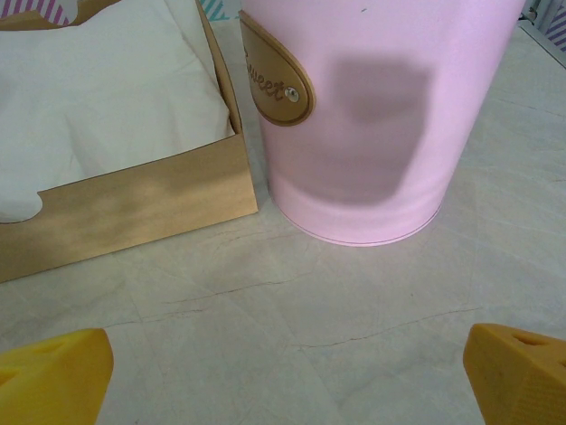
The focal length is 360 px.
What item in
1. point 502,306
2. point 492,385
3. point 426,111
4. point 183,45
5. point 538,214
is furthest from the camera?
point 183,45

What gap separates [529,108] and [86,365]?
0.300 m

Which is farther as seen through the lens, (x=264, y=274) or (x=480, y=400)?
(x=264, y=274)

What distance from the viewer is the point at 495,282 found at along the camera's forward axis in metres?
0.169

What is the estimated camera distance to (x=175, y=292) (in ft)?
0.582

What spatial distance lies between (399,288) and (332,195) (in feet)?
0.184

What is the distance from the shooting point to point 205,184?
17.4 centimetres

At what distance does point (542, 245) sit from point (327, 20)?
0.523ft

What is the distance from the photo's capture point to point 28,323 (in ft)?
0.564

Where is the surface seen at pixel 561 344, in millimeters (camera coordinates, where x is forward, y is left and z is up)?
(76, -60, -28)

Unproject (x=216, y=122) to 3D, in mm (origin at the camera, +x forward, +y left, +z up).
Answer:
(205, 38, 52)

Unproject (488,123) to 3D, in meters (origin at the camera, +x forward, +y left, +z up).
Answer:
(0.243, -0.142, 0.061)

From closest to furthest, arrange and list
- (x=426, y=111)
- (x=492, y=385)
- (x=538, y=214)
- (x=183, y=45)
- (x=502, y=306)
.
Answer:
(x=492, y=385) < (x=426, y=111) < (x=502, y=306) < (x=538, y=214) < (x=183, y=45)

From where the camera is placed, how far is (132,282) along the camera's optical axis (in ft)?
0.599

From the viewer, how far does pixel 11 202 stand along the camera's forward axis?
0.176m

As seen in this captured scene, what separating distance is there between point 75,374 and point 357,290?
0.124 m

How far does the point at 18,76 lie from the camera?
0.846ft

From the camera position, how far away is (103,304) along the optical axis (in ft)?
0.576

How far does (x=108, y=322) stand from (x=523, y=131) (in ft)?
0.903

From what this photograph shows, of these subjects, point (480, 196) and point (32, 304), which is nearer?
point (32, 304)

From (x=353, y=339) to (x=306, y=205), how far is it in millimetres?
66

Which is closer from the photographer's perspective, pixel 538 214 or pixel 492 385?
pixel 492 385

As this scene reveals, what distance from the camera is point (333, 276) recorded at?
0.177 m
